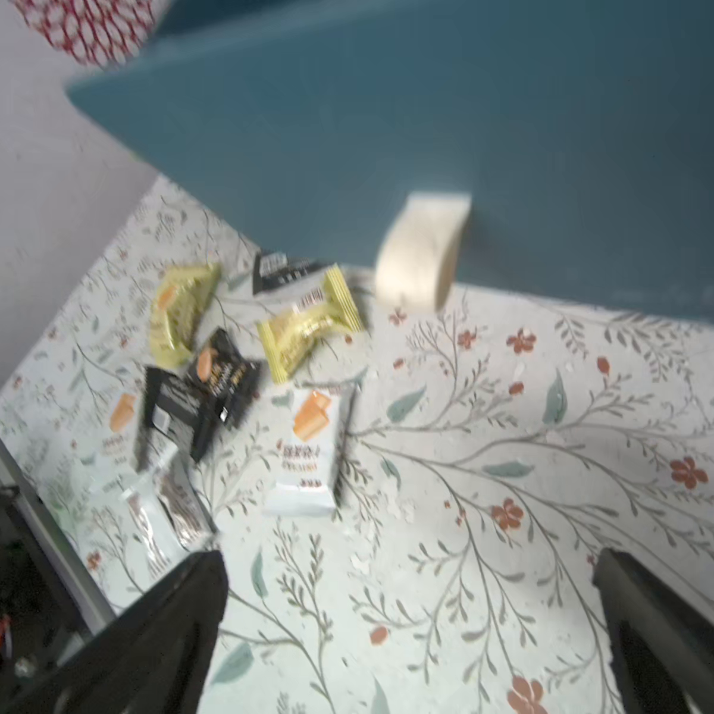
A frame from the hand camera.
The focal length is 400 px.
Which direction, right or left, would the yellow crinkly packet at (325, 310) travel in this view if relocated farther from the gripper on the same side?
Answer: Left
Is the gripper's right side, from the camera's view, the side facing the black packet at (221, 373)?
Answer: No
